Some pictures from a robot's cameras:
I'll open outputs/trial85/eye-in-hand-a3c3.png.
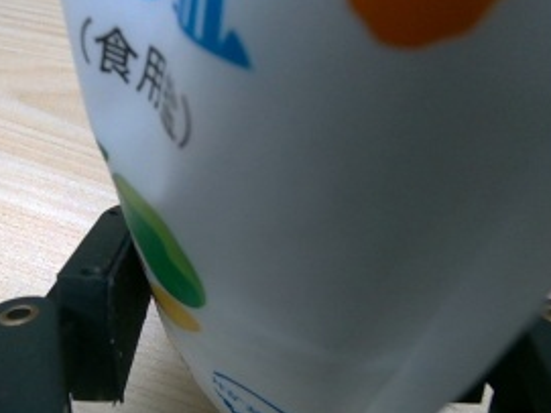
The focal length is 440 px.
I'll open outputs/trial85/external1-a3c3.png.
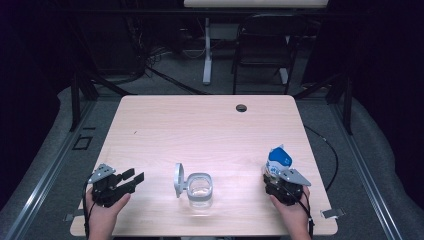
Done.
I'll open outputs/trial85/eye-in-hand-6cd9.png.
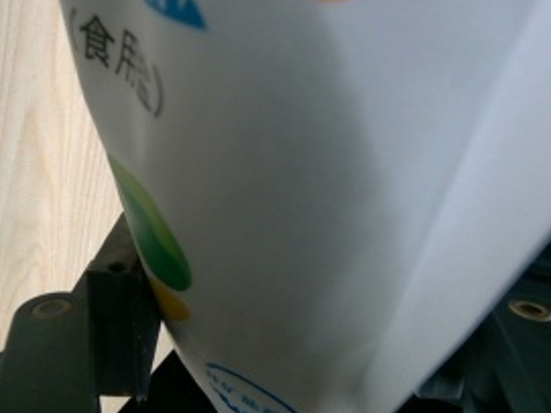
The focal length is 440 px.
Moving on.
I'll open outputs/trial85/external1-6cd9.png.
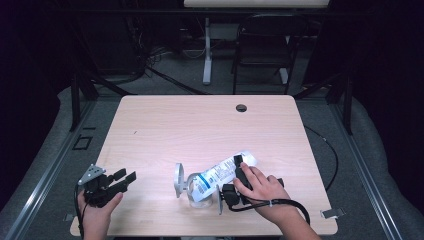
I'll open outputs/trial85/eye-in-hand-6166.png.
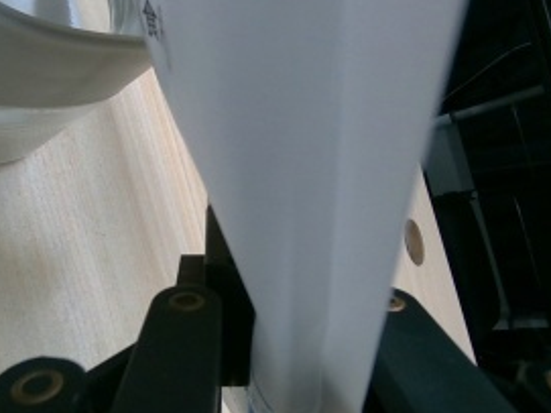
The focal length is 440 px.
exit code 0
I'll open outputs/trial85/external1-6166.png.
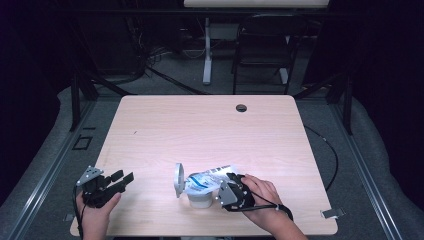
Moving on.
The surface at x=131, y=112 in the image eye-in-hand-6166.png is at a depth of 219mm.
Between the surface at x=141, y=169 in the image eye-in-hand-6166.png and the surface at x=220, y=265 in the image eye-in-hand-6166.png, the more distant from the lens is the surface at x=141, y=169 in the image eye-in-hand-6166.png.
